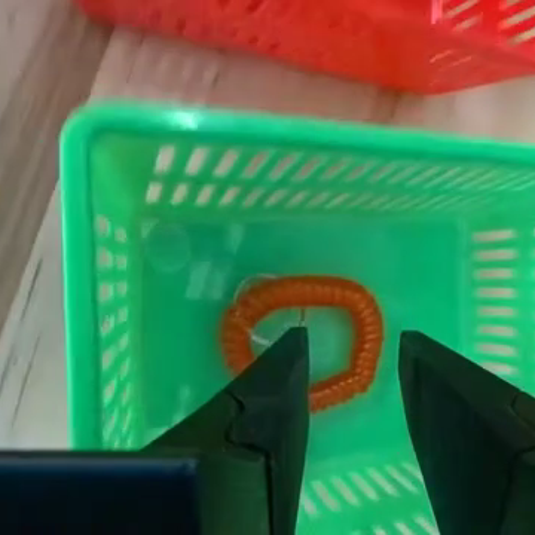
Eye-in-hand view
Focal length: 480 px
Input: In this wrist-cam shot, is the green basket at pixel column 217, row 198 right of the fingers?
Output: No
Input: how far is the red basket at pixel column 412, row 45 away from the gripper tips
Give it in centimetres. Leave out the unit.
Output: 8.4
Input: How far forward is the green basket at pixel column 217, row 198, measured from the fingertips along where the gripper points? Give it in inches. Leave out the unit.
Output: 1.6
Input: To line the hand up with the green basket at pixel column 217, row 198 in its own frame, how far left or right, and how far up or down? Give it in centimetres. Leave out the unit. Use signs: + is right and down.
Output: [-3.6, -2.8]
